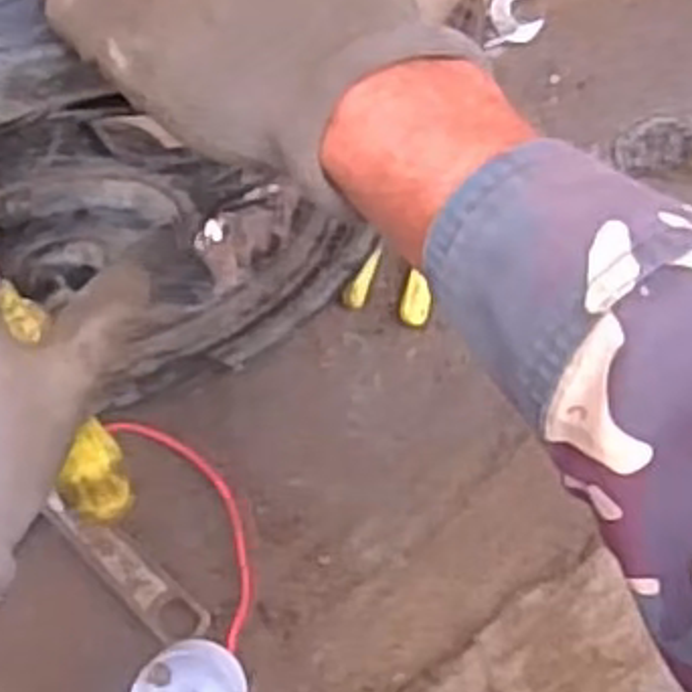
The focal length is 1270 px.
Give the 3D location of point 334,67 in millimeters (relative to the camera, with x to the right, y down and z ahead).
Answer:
(-3, -78, 358)

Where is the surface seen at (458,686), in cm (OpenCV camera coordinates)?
(6.0, 18.4, 69.3)

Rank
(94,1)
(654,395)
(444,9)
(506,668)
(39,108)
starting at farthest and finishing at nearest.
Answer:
(444,9), (506,668), (39,108), (94,1), (654,395)

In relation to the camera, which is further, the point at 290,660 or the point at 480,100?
the point at 290,660

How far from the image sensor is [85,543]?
2.327 ft

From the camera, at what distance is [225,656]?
0.698 meters

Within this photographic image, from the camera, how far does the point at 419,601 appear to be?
2.339ft

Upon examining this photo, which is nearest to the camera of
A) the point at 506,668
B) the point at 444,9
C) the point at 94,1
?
the point at 94,1

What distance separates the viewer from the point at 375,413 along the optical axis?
0.733 meters

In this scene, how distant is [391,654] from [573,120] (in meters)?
0.330

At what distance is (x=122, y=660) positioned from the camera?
0.702 meters

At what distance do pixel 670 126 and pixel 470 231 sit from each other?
467mm

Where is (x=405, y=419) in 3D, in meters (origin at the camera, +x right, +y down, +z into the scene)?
(0.034, 0.042, 0.730)

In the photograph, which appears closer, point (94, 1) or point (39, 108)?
point (94, 1)

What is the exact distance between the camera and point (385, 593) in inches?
28.18

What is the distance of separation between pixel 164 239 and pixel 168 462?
19.8cm

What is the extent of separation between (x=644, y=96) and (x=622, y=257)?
48.7 centimetres

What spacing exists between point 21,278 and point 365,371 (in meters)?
0.239

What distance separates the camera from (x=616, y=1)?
30.91 inches

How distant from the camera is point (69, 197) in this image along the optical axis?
531mm

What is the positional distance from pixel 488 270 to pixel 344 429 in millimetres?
407

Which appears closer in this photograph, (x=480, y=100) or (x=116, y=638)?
(x=480, y=100)

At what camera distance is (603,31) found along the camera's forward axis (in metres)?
0.780
